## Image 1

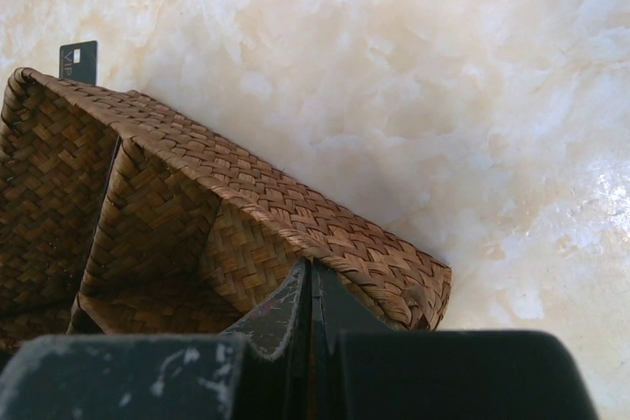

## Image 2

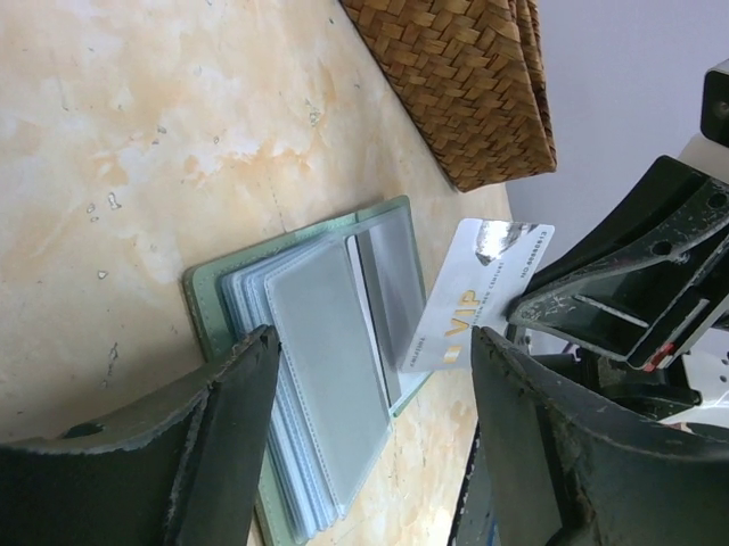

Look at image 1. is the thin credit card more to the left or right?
Left
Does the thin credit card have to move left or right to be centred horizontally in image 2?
Left
